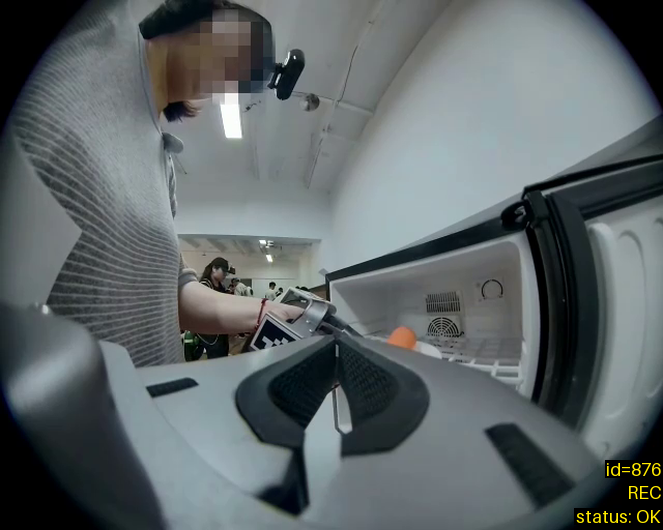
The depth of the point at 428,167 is 92 centimeters.
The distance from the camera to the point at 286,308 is 23 centimeters.
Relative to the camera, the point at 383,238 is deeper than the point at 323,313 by 122 centimeters.
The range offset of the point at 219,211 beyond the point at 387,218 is 84 centimeters.
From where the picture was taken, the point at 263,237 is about 250 centimeters away.
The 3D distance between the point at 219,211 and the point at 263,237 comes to 91 centimeters.
